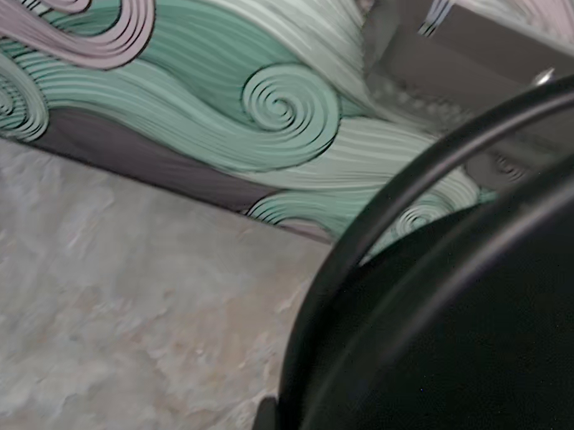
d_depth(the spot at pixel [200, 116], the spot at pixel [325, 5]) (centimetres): 12.2
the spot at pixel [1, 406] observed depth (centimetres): 43.0
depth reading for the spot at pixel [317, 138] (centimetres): 59.0
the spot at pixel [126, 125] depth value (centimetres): 60.2
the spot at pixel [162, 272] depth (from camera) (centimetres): 56.8
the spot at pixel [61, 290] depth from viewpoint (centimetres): 51.1
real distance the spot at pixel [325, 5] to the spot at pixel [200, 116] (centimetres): 22.6
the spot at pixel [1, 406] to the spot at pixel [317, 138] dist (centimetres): 45.6
